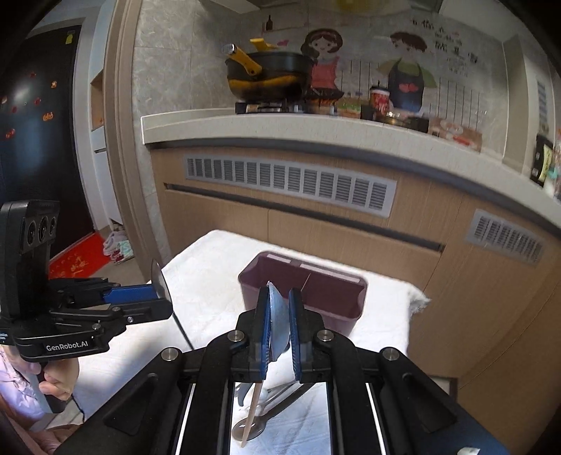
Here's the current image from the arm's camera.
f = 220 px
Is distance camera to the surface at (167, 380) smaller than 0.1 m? Yes
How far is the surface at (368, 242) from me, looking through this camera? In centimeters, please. Measured from the camera, the surface at (368, 242) is 46.7 cm away.
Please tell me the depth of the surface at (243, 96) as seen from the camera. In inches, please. In camera coordinates, the surface at (243, 96) has a depth of 24.3 in.
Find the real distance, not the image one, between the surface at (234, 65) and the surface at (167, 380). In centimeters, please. The surface at (167, 380) lies at a distance from the surface at (234, 65) of about 77.2 cm.
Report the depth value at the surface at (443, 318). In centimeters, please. In camera coordinates, the surface at (443, 318) has a depth of 44.7 cm.
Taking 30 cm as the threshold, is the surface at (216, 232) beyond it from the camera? Yes
